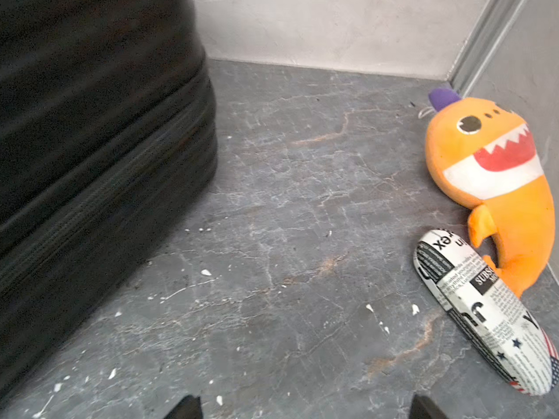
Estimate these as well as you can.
Operator: Quick check: the newspaper-print roll @ [476, 299] wider than 0.044 meters? (yes/no)
Robot: yes
Operator: In the real world, how long is the orange plush shark @ [482, 161] (meters)? Digits only.
Robot: 0.215
Operator: how far away is the newspaper-print roll @ [476, 299] from the orange plush shark @ [482, 161]
Report lengths in meters. Digits only.
Robot: 0.138
Operator: Say the depth of the newspaper-print roll @ [476, 299]. Report lengths in meters. Digits only.
Robot: 0.269
